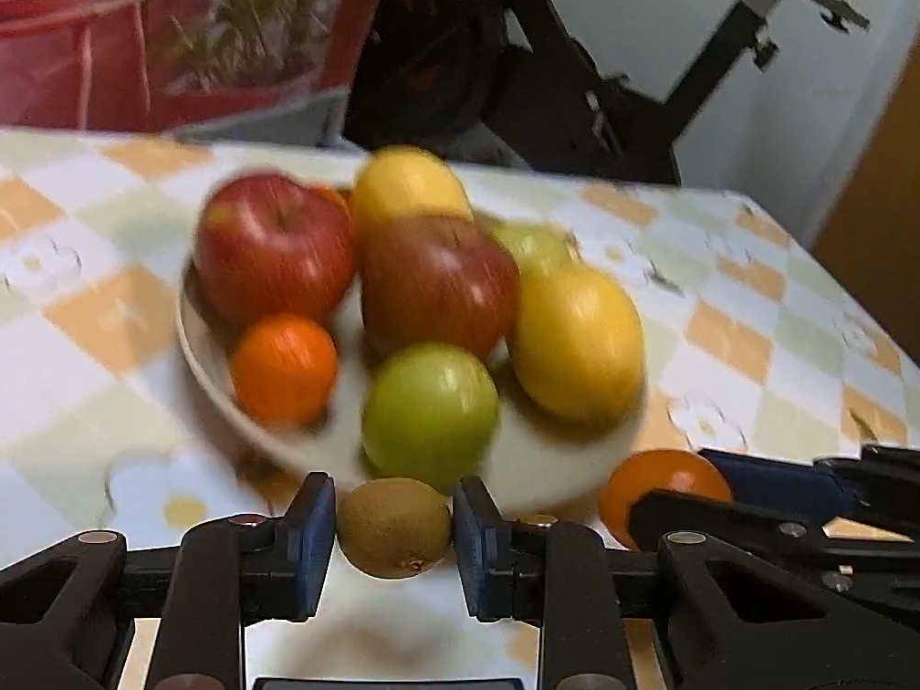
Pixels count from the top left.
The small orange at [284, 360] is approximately 1.4 inches in width.
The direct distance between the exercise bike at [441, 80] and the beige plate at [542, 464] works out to 45.9 inches.
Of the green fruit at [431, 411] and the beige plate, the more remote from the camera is the beige plate.
